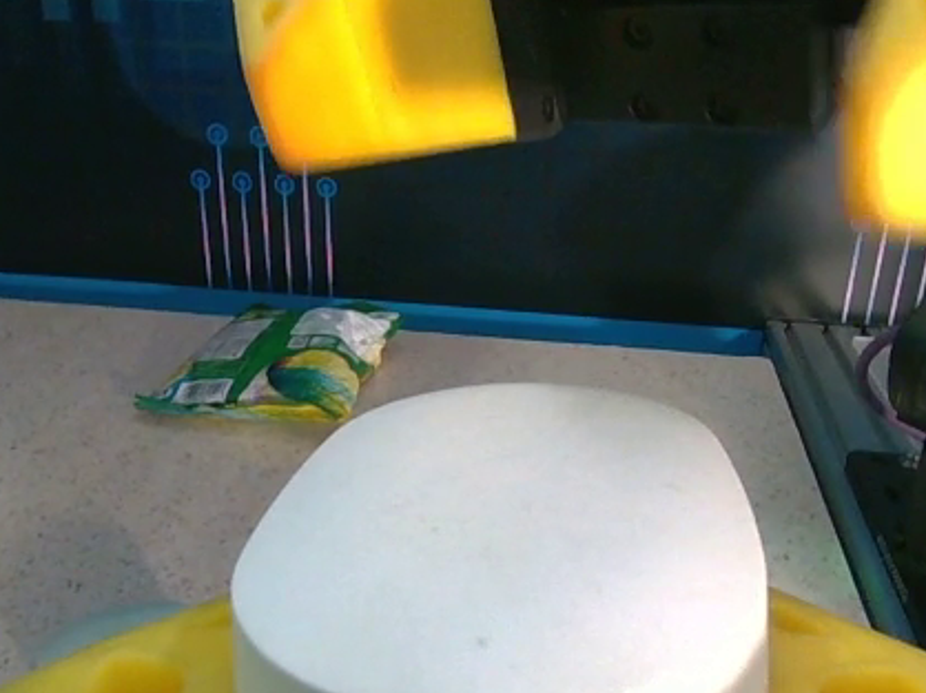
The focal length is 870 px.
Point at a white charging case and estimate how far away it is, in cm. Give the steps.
Pixel: (501, 598)
Edge pixels: (235, 618), (765, 618)
Apparent size = 765 - 235 = 530 px
Physical size ≈ 3.4 cm
Distance = focal length × physical size / apparent size = 870 × 3.4 / 530 = 5.6 cm
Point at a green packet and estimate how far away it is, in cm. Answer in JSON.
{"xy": [280, 364], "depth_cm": 53.8}
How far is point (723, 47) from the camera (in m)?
0.154
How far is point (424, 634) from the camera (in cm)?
5.2
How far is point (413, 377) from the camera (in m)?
0.591
